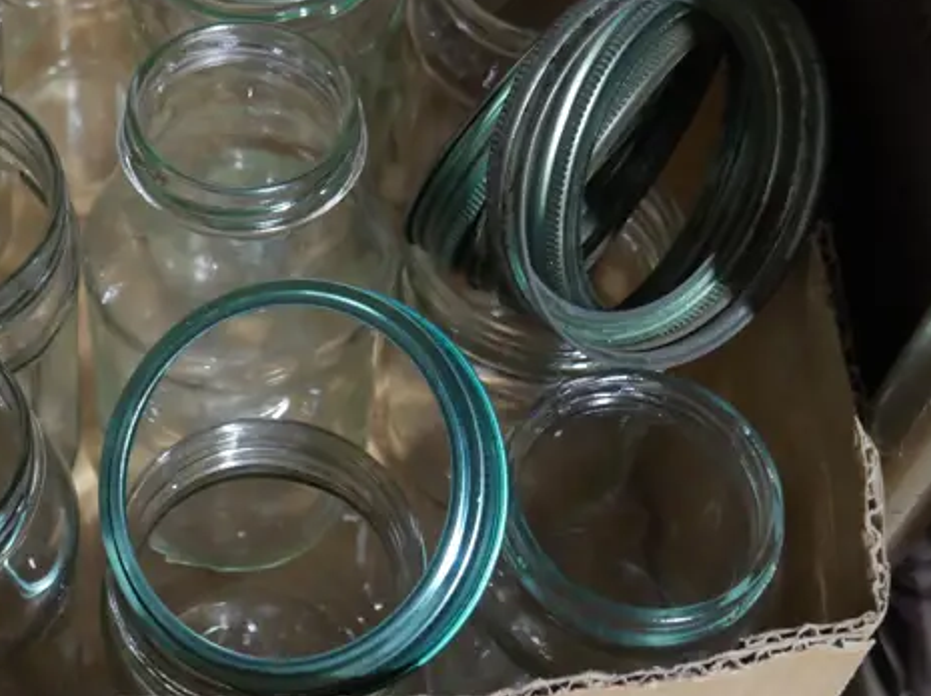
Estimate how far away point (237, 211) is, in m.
0.455
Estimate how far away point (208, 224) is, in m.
0.455
